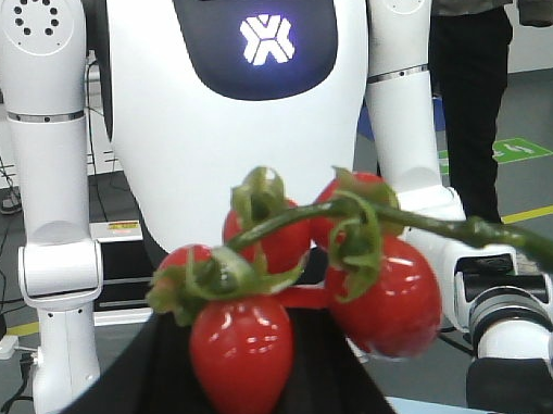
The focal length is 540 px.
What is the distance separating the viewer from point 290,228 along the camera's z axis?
0.10 m

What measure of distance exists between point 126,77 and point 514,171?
2917mm

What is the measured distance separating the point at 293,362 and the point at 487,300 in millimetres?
437

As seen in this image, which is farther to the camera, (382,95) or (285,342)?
(382,95)

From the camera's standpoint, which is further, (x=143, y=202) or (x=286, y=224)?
(x=143, y=202)

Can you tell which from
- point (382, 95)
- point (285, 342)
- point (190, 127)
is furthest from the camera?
point (382, 95)

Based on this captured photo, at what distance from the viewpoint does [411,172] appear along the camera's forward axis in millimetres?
731

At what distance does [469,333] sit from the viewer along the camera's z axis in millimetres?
481

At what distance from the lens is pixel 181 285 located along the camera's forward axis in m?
0.10

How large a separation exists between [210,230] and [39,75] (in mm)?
245

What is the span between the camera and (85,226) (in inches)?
26.06

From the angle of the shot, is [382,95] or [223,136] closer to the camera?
[223,136]

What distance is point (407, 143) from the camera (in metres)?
0.72

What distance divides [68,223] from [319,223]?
1.963ft

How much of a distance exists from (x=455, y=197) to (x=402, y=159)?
83 mm

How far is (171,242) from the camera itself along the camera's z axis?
61.5 centimetres

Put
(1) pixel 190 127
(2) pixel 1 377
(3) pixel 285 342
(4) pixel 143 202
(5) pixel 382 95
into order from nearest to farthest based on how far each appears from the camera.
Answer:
(3) pixel 285 342
(1) pixel 190 127
(4) pixel 143 202
(5) pixel 382 95
(2) pixel 1 377

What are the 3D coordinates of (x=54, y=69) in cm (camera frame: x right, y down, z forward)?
(-23.4, -14.6, 55.6)

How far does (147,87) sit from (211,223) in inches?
6.38

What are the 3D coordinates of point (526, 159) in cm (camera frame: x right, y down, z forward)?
(143.1, -27.6, 320.8)

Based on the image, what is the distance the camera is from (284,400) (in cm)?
8.6

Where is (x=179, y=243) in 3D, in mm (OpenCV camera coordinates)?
(-111, 43, 612)

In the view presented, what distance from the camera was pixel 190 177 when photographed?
0.57 metres
